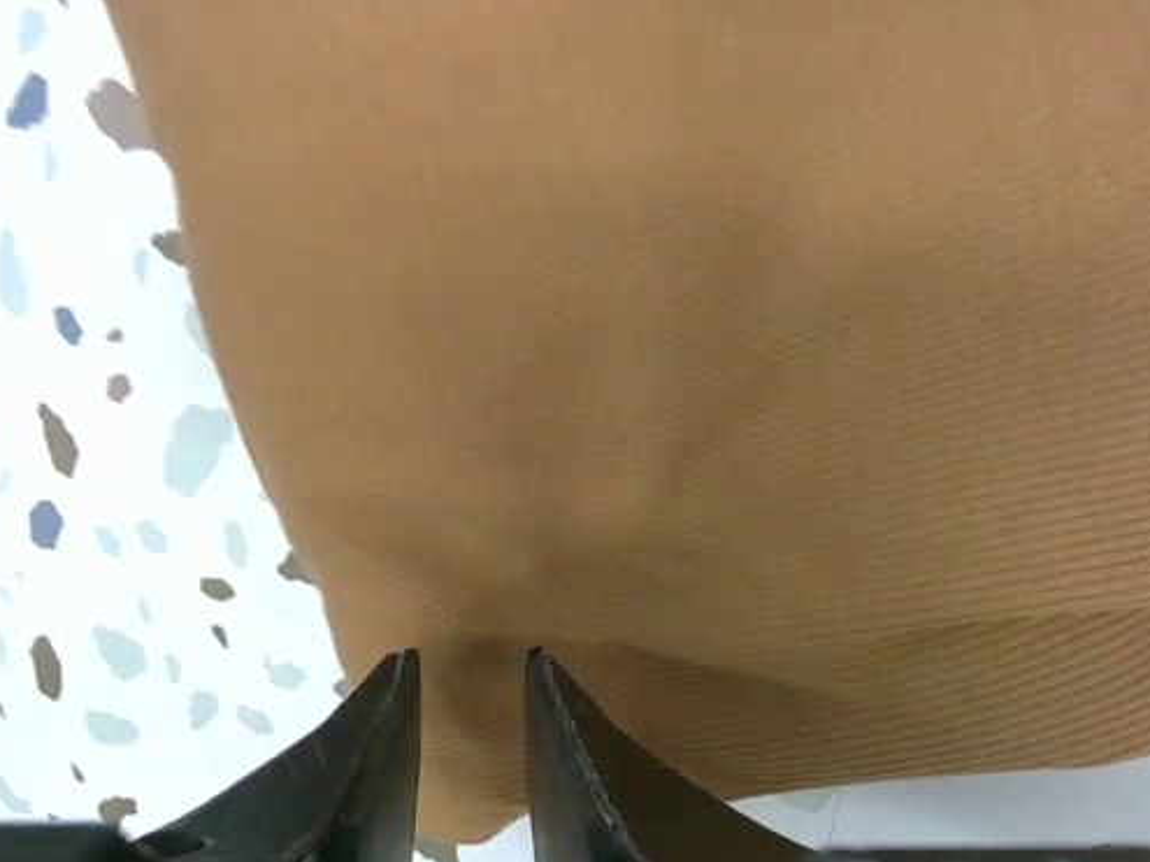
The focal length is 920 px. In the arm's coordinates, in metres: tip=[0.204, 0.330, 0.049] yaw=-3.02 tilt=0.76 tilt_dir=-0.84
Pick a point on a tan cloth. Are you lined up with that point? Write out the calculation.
Tan cloth: pixel (730, 349)
Going straight down, the gripper lands at: (524, 639)
Offset right in the image ≈ 0.032 m
Offset up in the image ≈ 0.051 m
Image right, in the arm's axes = (cos(yaw), sin(yaw)) = (cos(-3.02), sin(-3.02)) = (-0.993, -0.121)
Image up, in the arm's axes = (-sin(yaw), cos(yaw)) = (0.121, -0.993)
Move = offset right × image right + offset up × image up = 0.032 × (-0.993, -0.121) + 0.051 × (0.121, -0.993) = (-0.026, -0.055) m
Goal = tip + move = (0.204, 0.330) + (-0.026, -0.055) = (0.178, 0.275) m
Length of the move = √((-0.026)² + (-0.055)²) = 0.061 m
Lined up (within 0.02 m)? 0.061 ≥ 0.02, so no
